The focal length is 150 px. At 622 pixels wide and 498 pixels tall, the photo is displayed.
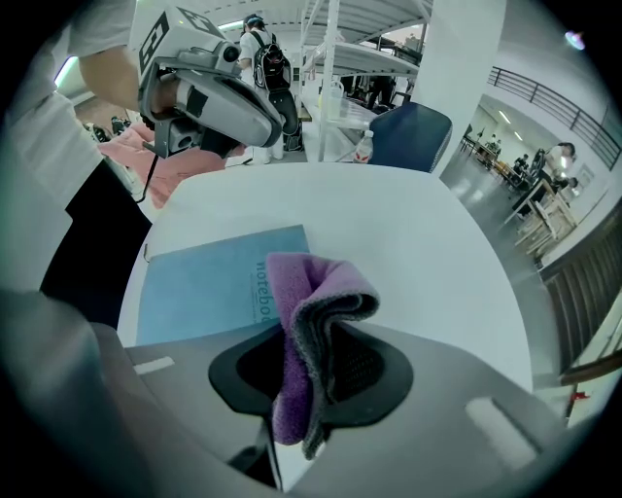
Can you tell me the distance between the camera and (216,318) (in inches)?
4.49

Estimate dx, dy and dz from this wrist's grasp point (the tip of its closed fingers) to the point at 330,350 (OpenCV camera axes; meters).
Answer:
(0.019, 0.019, -0.019)

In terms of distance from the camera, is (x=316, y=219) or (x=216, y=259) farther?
(x=316, y=219)

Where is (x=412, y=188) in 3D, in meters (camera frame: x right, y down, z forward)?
(0.198, -0.114, 0.249)

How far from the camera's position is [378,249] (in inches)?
6.67

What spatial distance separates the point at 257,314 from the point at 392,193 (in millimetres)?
271

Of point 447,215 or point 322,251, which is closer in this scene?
point 322,251

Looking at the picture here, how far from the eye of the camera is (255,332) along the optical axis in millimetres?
75

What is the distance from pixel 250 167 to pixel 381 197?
0.830ft

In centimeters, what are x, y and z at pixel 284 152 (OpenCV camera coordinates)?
(-38.2, -123.5, 173.6)

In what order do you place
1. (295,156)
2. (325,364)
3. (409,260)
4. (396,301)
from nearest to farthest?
1. (325,364)
2. (396,301)
3. (409,260)
4. (295,156)

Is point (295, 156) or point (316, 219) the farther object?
point (295, 156)

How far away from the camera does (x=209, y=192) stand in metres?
0.217

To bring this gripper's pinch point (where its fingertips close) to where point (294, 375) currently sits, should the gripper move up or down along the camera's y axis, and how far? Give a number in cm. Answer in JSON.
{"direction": "down", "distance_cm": 3.0}

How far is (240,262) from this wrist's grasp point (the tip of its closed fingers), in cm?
8.9

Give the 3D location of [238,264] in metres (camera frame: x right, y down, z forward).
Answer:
(-0.079, 0.020, 0.146)

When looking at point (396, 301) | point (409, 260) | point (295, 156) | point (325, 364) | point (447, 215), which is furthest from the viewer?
point (295, 156)

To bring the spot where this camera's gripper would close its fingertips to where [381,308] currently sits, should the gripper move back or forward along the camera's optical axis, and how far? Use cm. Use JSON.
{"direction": "forward", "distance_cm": 2.5}

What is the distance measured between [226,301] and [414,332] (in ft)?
0.615

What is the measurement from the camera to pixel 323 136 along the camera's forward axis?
27.97 inches

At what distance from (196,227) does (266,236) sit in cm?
11.2

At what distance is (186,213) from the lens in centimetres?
18.9

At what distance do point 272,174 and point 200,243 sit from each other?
6.59 inches

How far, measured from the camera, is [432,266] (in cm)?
15.7

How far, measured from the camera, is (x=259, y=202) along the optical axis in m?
0.204

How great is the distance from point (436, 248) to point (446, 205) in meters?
0.133

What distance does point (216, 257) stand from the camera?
0.149 meters
